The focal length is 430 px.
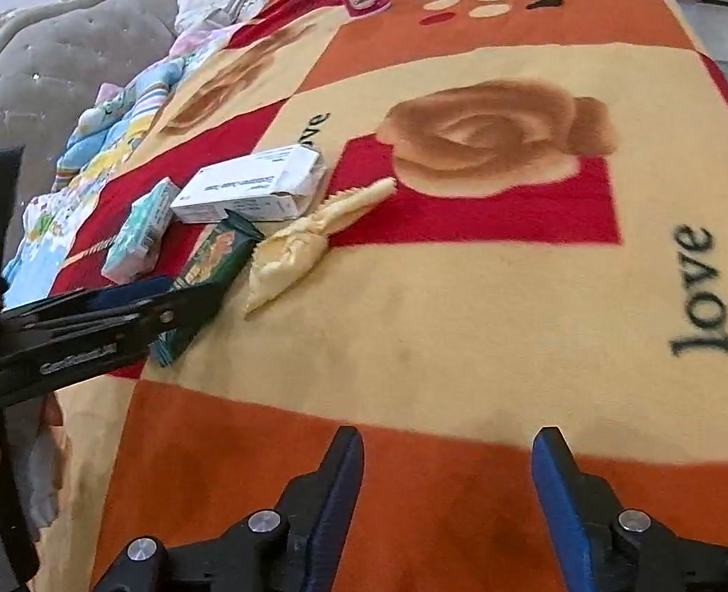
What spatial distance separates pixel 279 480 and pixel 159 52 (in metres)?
1.680

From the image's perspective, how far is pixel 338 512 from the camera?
89 millimetres

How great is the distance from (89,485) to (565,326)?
28.2 centimetres

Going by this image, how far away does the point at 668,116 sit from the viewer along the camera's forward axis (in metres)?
0.173

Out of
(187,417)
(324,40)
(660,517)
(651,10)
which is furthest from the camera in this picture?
(324,40)

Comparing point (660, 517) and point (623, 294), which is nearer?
point (660, 517)

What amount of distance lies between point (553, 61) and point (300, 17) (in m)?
0.429

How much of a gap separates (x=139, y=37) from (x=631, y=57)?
5.383ft

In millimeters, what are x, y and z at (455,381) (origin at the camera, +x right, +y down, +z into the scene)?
(32, 31, 150)

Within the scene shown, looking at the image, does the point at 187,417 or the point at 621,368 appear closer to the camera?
the point at 621,368

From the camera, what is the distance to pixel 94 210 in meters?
0.463

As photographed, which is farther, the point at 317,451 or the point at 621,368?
the point at 317,451

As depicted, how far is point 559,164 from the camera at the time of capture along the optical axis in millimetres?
184

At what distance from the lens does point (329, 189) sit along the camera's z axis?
0.802 feet

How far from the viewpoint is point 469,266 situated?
174 mm

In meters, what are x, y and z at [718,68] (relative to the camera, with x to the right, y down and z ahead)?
(0.226, -0.164, 0.185)

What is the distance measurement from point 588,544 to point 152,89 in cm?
103.3

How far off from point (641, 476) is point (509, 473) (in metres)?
0.044

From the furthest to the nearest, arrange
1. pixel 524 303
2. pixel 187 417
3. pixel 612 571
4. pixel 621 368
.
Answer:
pixel 187 417, pixel 524 303, pixel 621 368, pixel 612 571

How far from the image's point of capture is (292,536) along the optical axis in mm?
76

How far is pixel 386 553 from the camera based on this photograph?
0.127 metres

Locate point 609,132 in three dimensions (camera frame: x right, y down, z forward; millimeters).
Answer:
(120, -87, 182)

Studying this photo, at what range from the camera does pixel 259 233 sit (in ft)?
0.793
